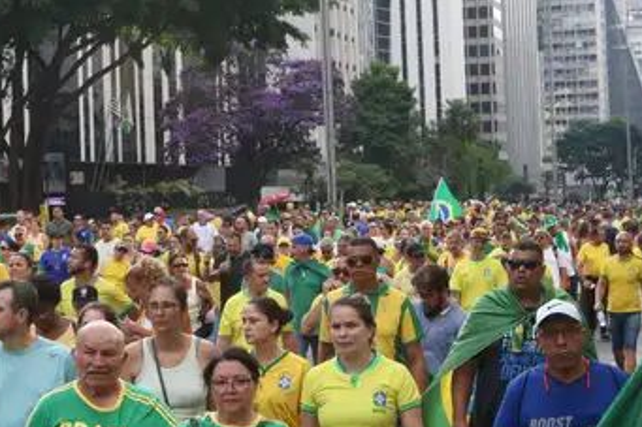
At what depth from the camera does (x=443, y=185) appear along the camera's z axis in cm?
3659

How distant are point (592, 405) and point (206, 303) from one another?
36.4 feet

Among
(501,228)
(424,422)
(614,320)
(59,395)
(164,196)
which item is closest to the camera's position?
(59,395)

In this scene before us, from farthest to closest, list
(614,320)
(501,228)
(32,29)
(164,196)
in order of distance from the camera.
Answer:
(164,196) → (32,29) → (501,228) → (614,320)

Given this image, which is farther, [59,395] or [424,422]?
[424,422]

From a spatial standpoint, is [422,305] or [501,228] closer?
[422,305]

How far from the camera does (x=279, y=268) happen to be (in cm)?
1565

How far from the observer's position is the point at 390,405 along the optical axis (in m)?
7.42

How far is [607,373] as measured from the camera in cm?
662

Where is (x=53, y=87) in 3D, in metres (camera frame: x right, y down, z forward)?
(-6.63, -3.13, 46.83)

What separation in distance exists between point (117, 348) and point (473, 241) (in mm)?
9773

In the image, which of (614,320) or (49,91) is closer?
(614,320)

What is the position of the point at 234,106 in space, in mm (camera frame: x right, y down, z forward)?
(-3495, -4335, 76710)

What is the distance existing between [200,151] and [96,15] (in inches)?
1417

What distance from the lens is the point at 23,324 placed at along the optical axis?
298 inches

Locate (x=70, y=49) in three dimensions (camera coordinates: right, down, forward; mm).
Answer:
(-6023, -3942, 45431)

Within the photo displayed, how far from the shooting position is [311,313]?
11.2 m

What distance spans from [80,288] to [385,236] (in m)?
14.4

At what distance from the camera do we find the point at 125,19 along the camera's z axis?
42642 mm

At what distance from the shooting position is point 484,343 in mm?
8342

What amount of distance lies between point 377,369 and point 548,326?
1132 millimetres

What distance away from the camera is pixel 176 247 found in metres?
20.3

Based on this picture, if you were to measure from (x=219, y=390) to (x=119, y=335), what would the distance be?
42 centimetres
